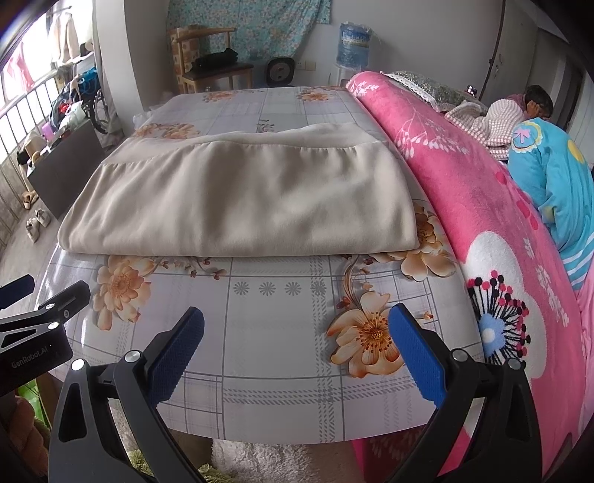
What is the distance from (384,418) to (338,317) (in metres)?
0.104

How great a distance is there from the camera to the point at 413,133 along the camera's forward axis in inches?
14.38

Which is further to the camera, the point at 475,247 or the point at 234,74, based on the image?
the point at 234,74

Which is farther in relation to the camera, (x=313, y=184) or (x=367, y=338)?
(x=313, y=184)

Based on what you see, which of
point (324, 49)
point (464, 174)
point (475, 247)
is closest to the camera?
point (475, 247)

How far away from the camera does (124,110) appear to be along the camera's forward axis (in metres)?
1.142

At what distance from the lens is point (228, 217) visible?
0.730 ft

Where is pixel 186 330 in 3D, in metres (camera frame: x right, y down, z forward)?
(-0.046, 0.036, 0.086)

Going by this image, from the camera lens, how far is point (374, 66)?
4.579 feet

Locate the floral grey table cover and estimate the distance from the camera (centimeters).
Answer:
[281, 349], 17.8 centimeters

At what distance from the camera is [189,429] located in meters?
0.131

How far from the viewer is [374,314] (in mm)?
195

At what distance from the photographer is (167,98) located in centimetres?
136.0

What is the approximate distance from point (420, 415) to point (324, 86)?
2.505 ft

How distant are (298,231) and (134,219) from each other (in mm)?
195

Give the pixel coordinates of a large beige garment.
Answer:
(241, 200)

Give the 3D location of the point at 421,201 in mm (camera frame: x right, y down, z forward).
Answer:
(168, -58, 263)

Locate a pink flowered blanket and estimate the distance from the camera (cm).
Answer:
(482, 207), 23.8 cm

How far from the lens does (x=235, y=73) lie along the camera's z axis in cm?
103.9

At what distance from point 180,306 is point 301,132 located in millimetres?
278

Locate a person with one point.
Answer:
[535,104]
